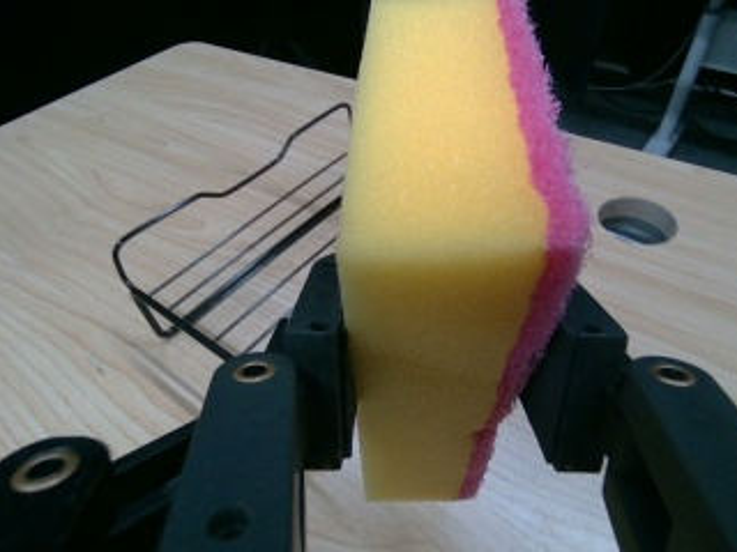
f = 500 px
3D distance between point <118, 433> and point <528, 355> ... 24.0 cm
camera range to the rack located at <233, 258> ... 33.6 cm
